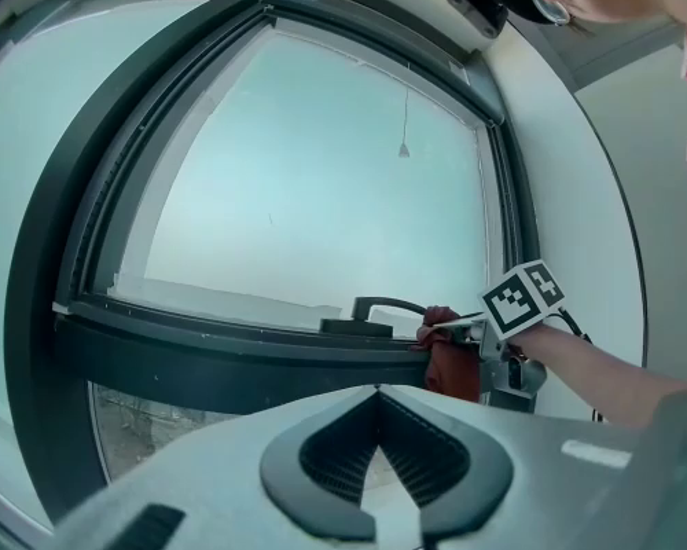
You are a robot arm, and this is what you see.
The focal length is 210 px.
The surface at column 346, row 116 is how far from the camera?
40.9 centimeters
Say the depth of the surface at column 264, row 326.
25.8 centimeters
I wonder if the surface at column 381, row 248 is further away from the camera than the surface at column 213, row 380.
yes
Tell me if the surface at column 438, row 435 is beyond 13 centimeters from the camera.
no
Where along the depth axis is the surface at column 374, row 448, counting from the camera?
9.1 centimeters
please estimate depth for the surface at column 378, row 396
9.4 centimeters
